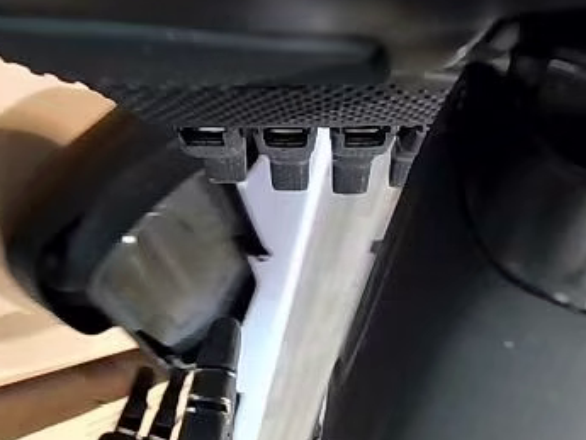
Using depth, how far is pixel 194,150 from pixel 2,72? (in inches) 11.4 in
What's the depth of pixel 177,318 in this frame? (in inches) 18.4 in
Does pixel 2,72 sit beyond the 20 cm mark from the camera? yes
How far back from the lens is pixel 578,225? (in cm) 4.8 cm
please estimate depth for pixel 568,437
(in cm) 6.2 cm
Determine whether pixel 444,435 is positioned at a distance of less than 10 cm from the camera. yes
